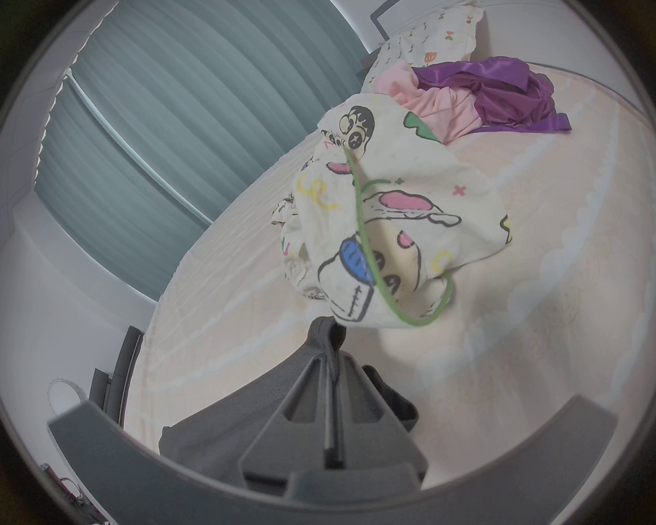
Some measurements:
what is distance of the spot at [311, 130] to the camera I'd say 1.092 m.
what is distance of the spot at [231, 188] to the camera I'd say 1.220 m.
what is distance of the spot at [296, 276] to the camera I'd say 0.130 m.
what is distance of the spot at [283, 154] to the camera I'd say 1.161 m.
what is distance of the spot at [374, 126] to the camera I'd say 0.101 m.
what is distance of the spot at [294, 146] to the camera I'd say 1.140 m.
